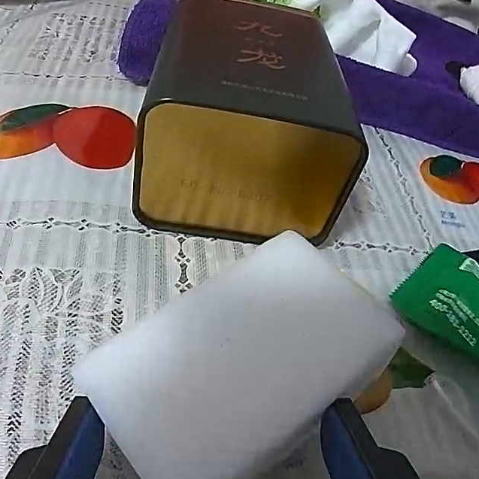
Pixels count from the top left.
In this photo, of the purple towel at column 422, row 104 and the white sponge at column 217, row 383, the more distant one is the purple towel.
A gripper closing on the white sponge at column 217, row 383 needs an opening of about 49 mm.
